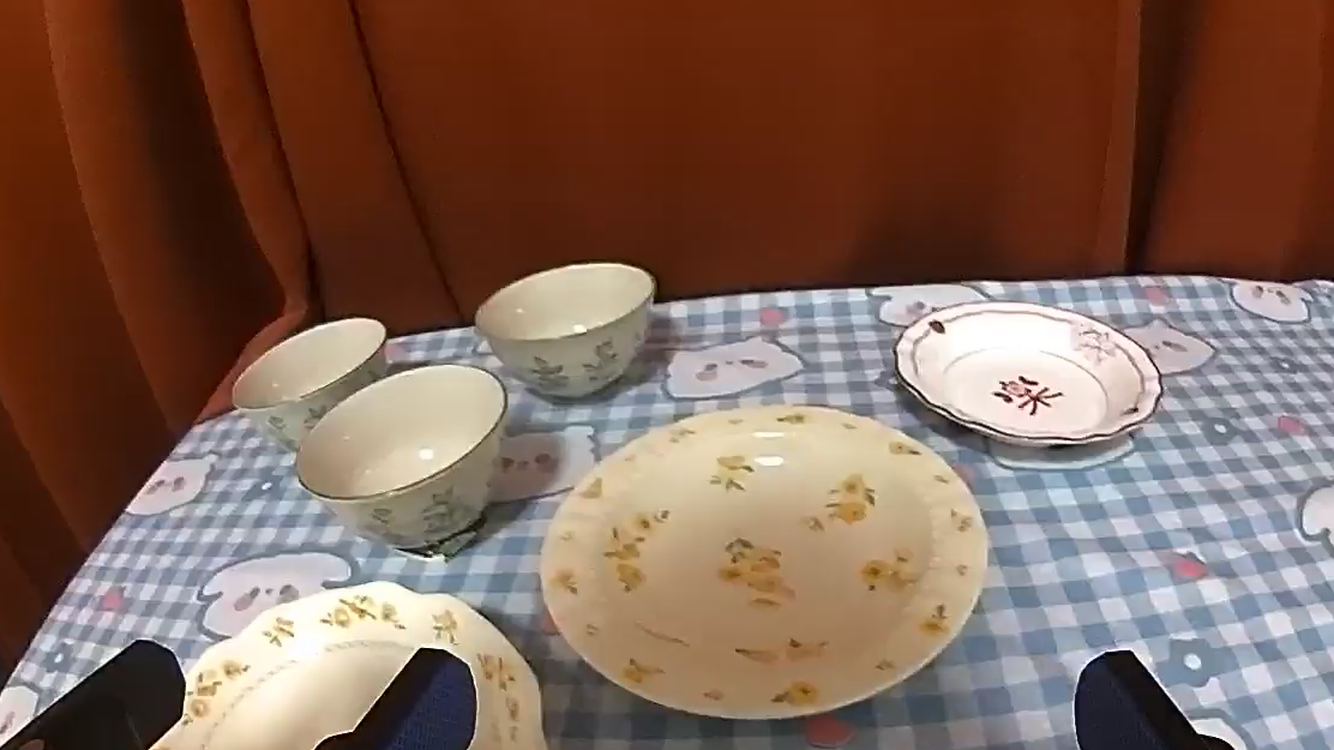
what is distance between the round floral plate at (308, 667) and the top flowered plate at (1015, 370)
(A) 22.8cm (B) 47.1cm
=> (B)
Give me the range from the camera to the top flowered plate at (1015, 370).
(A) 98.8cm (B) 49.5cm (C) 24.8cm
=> (B)
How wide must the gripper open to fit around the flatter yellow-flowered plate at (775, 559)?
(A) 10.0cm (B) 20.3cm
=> (B)
